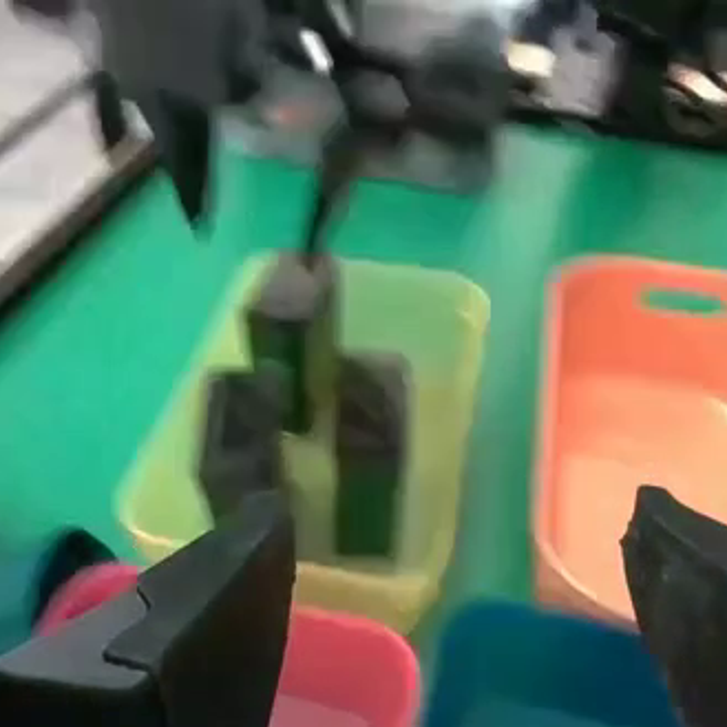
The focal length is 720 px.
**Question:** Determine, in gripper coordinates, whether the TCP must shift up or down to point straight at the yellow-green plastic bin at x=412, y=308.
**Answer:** down

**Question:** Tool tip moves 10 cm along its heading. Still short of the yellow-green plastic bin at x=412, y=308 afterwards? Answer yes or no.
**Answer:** Yes

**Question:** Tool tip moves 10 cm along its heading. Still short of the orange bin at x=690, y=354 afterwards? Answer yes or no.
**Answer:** Yes

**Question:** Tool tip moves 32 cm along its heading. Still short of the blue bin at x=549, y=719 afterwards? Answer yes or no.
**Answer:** No

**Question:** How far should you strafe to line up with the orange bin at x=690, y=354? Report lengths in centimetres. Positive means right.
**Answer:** 15.6

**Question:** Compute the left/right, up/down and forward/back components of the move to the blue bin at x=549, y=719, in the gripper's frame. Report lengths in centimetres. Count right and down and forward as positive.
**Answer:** 5.4, 16.3, 13.3

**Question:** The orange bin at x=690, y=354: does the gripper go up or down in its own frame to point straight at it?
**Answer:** down

